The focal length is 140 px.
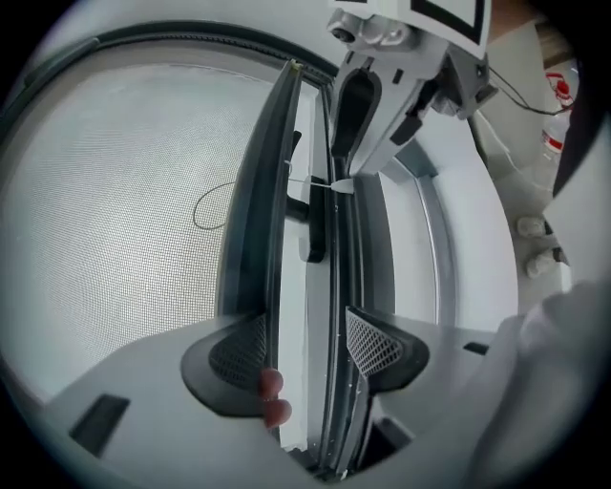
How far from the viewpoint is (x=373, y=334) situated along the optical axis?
0.246 feet

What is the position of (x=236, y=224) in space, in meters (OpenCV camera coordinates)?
(-0.057, -0.014, 0.110)

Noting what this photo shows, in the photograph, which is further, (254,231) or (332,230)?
(332,230)

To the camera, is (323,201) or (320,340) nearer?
(320,340)

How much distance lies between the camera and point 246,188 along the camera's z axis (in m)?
0.117

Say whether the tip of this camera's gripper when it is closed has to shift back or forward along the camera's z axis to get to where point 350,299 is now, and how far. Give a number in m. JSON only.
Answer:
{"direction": "forward", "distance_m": 0.033}

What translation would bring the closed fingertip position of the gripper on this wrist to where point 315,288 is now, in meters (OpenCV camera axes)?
(0.003, 0.004, 0.059)

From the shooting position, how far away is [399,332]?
0.198ft

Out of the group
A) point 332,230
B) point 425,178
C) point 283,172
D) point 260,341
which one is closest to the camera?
point 260,341

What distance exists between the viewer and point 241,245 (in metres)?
0.109

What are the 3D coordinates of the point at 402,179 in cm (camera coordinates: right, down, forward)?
(47.1, -30.7, 59.5)

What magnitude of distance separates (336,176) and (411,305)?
0.519 m

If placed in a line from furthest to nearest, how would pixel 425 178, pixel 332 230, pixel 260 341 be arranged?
pixel 425 178 → pixel 332 230 → pixel 260 341

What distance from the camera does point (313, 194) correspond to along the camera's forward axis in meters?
0.180

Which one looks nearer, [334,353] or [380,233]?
[334,353]

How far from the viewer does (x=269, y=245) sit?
117 millimetres

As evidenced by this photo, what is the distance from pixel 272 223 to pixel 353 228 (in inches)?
3.48

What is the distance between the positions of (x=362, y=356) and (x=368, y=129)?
17.1 centimetres

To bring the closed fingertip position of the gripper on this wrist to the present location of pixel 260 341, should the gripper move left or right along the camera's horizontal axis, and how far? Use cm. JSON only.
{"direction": "left", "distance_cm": 4.3}

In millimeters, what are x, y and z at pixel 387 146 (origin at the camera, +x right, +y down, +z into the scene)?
(57, -68, 83)

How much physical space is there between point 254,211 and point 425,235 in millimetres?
750

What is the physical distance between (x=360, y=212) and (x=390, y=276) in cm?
10.1

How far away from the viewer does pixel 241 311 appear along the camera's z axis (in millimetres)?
100

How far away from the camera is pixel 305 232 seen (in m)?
0.172

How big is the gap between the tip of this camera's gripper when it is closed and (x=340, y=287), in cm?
4.3

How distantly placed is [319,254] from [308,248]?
1.4 cm

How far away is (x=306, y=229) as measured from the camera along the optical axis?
0.559ft
